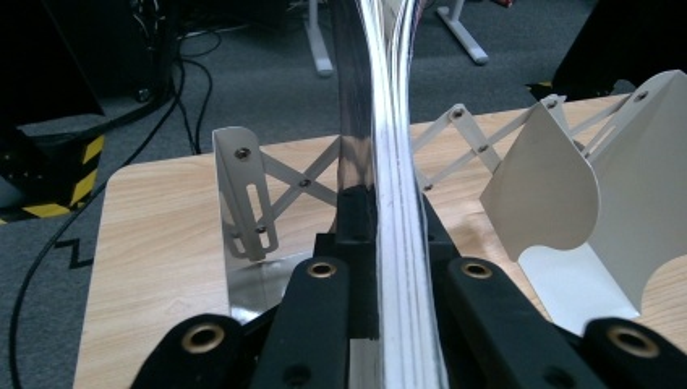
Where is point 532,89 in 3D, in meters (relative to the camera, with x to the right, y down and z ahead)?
(0.842, -0.471, 1.564)

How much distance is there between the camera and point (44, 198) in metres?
1.065

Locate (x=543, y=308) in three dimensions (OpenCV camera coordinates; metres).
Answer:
(0.186, 0.106, 0.326)

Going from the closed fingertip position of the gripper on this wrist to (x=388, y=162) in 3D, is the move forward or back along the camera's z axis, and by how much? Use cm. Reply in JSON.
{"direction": "back", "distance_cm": 2.7}

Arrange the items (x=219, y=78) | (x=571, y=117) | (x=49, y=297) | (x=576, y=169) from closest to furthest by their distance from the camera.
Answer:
(x=576, y=169), (x=571, y=117), (x=49, y=297), (x=219, y=78)

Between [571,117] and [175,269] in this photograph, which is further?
[571,117]

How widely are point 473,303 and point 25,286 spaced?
123.9 centimetres

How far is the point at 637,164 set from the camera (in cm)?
30.2

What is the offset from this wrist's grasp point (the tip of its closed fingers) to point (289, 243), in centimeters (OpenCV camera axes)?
(-6.4, 4.1, 23.4)

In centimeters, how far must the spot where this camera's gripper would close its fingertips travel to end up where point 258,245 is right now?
21.9

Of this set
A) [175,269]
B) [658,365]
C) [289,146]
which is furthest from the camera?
[289,146]

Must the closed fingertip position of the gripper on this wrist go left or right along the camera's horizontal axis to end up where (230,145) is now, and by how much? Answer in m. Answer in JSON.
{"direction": "left", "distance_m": 0.077}

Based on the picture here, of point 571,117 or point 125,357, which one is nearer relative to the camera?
point 125,357

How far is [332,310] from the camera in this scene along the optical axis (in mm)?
62

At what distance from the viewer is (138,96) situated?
1340 mm

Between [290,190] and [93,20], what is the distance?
4.179 ft

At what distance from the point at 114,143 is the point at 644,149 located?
1430mm

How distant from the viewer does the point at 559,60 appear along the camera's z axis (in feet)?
5.688

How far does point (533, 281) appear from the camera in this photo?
34.0 cm

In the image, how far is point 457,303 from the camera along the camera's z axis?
0.223 ft

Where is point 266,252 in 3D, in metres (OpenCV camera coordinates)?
(-0.073, 0.053, 0.331)

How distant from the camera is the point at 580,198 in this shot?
239 mm

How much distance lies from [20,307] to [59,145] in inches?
21.80

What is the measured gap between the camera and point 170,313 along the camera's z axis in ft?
1.001

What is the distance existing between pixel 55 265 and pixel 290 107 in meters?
0.905

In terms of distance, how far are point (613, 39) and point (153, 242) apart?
1.531 meters
